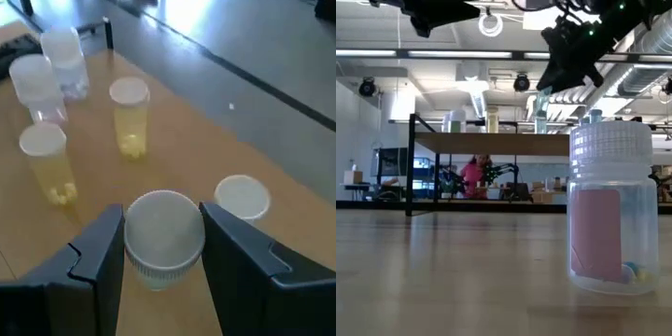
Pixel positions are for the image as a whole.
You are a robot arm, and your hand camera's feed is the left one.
Would a 5.2 cm slot accommodate the white-capped bottle @ [163, 233] widthwise? -> yes
Tell me the distance from the camera to the white-capped bottle @ [163, 233]. Answer in cm. Reply in plain English. -> That's 9.8 cm.
